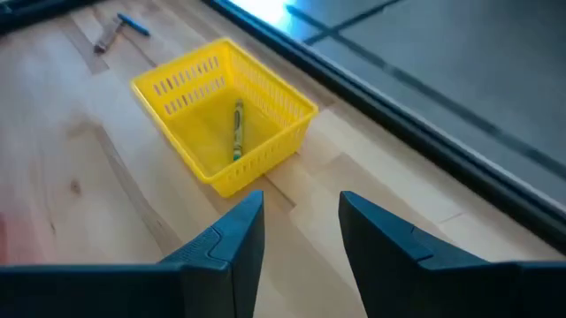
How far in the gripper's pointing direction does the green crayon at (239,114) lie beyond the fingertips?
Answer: About 21.1 cm.
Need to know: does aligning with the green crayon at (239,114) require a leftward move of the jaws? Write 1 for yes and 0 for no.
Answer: 1
